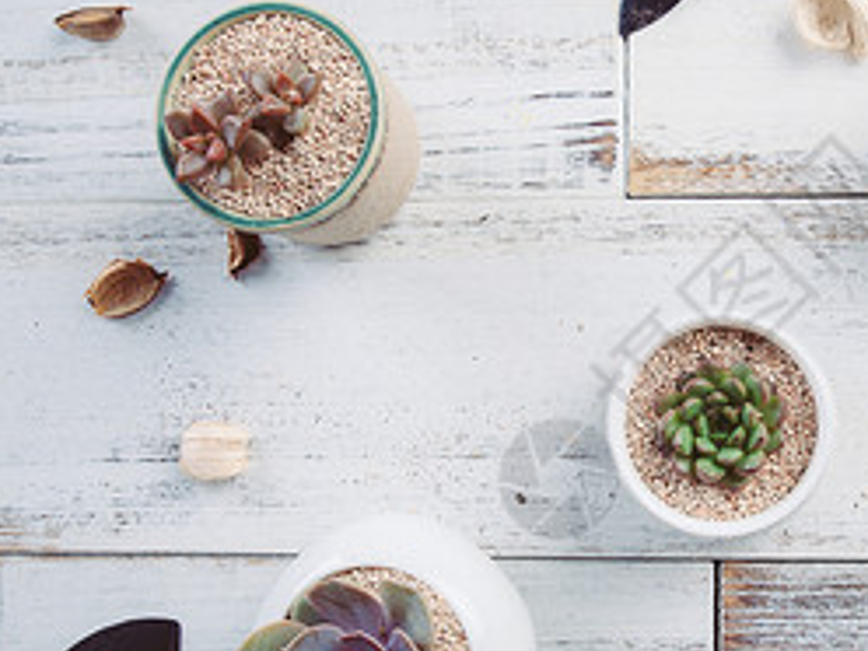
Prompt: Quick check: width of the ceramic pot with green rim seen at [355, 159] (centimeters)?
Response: 7.0 centimetres

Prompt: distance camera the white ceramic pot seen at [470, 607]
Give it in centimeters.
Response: 55.1 centimetres

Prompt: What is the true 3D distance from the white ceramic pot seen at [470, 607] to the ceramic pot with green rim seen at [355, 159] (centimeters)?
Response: 14.7 centimetres

